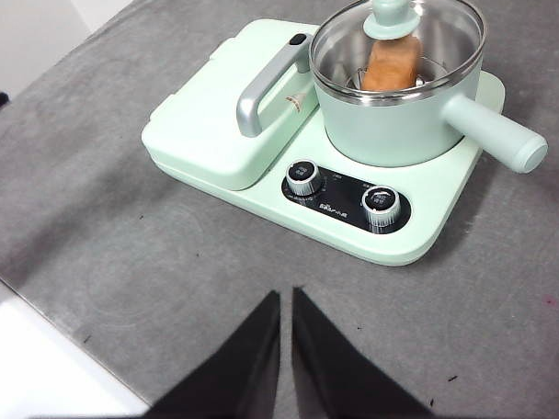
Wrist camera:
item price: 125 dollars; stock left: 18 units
**Question:** How far into the scene is the lid @ (398, 41), counting from the camera (inches)?
**Answer:** 15

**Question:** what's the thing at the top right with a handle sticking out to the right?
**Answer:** a pale green cooking pot

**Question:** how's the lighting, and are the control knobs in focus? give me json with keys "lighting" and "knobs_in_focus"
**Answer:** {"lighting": "bright", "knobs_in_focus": true}

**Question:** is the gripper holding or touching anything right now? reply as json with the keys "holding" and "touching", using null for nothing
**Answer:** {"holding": null, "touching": null}

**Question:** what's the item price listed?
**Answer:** the item price is 125 dollars.

